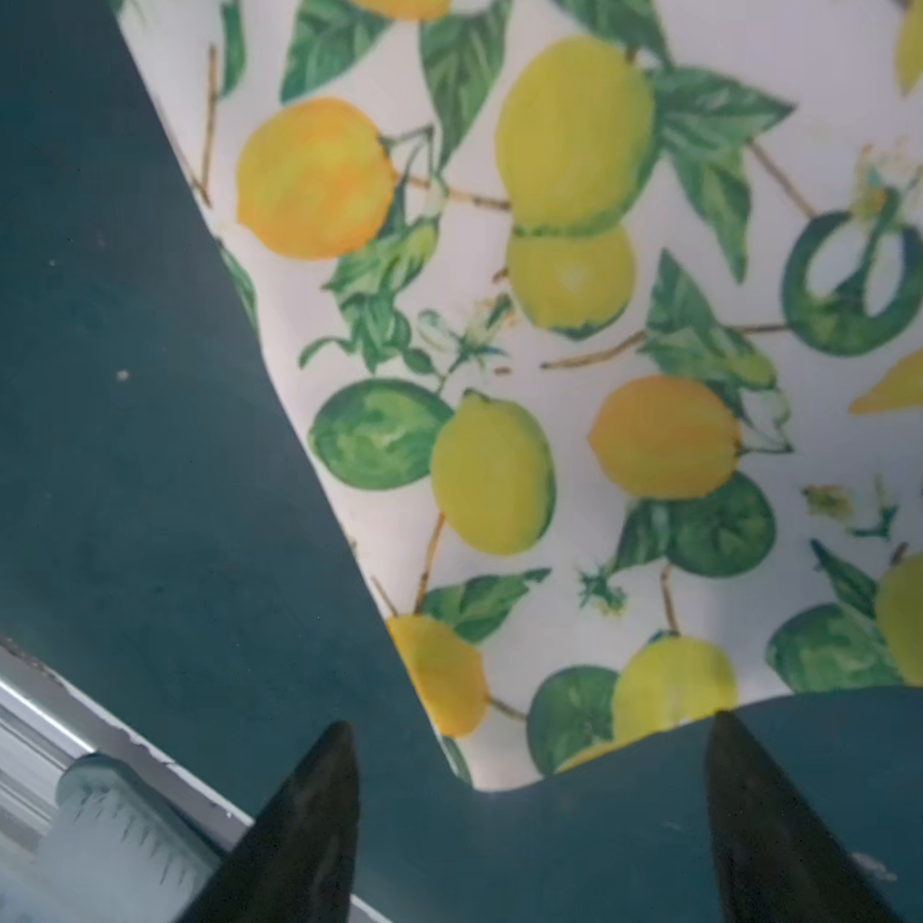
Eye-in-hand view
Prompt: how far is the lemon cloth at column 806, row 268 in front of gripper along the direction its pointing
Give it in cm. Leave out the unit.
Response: 3.1

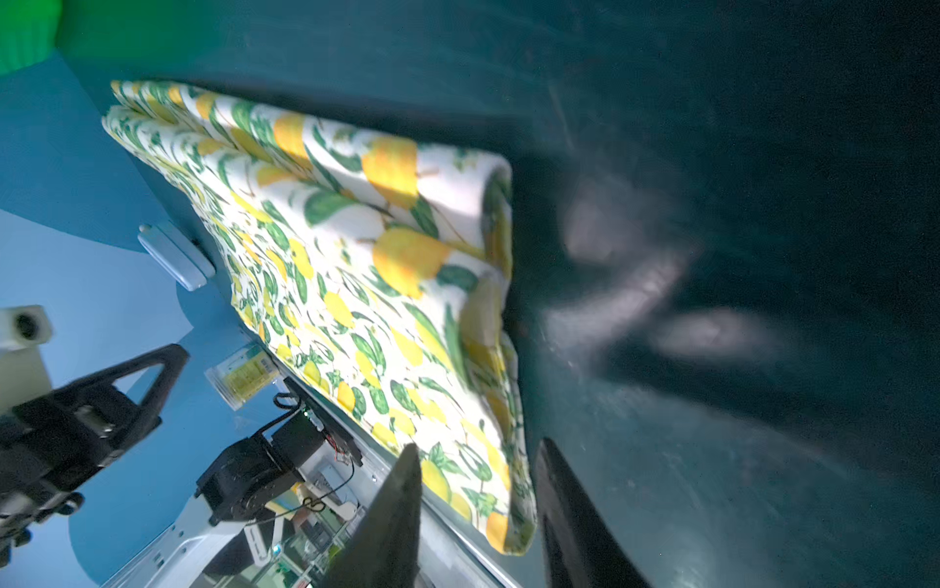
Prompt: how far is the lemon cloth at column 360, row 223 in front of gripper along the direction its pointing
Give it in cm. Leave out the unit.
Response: 3.5

